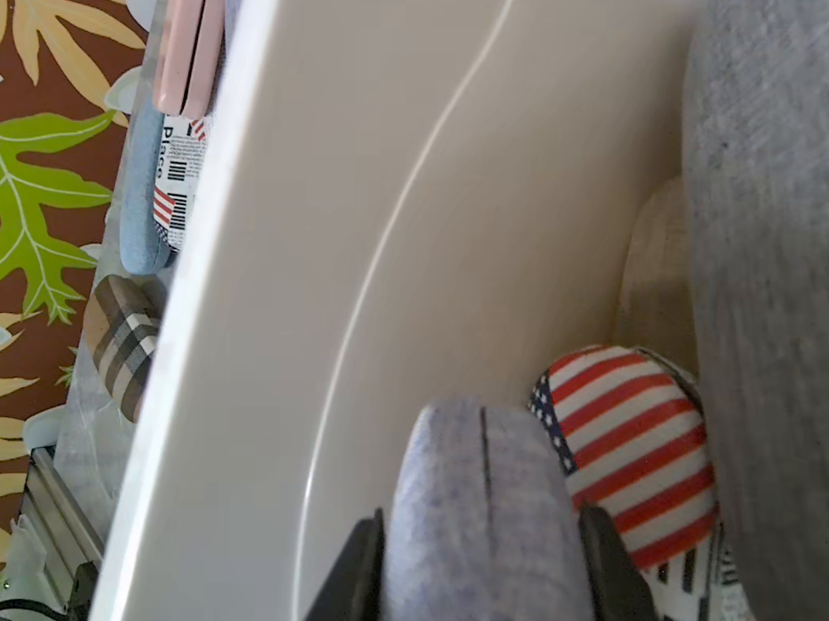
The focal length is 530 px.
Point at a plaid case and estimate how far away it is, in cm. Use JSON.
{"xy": [118, 316], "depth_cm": 44.9}
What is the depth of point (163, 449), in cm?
8.6
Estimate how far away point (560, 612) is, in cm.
6.3
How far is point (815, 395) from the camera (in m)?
0.09
